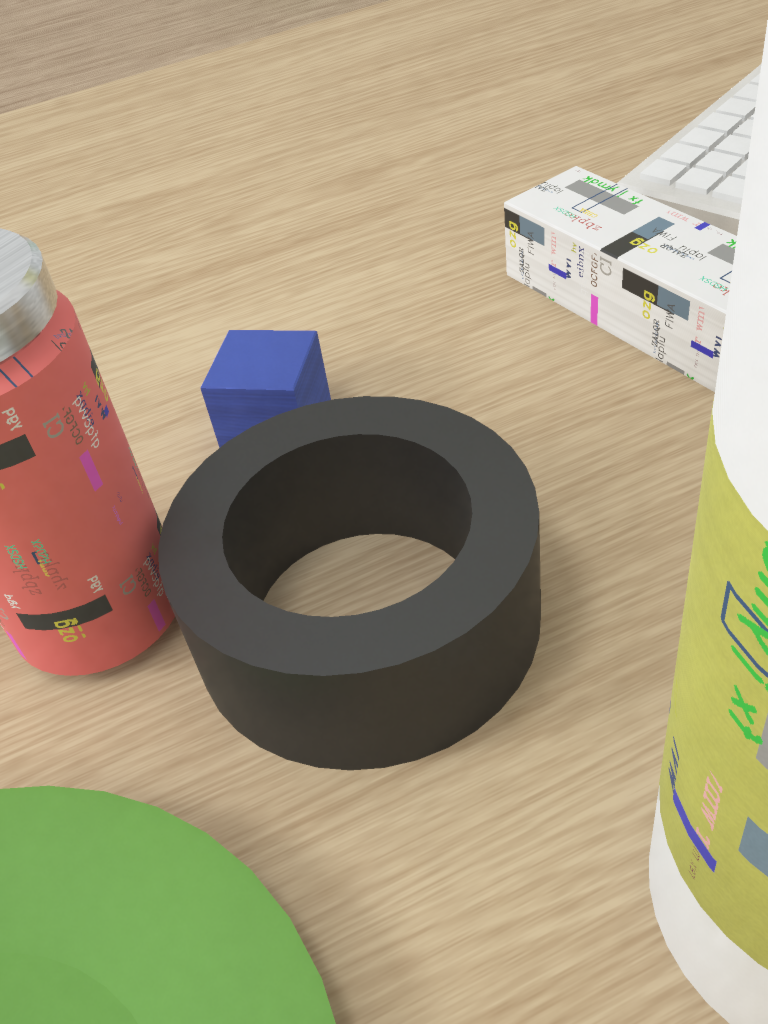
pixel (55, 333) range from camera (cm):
26.3
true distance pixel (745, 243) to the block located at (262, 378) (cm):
26.4
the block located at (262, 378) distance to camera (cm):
37.5
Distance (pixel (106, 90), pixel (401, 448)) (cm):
49.2
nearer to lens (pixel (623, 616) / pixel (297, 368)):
pixel (623, 616)
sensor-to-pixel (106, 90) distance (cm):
69.0
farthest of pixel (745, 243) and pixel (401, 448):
pixel (401, 448)
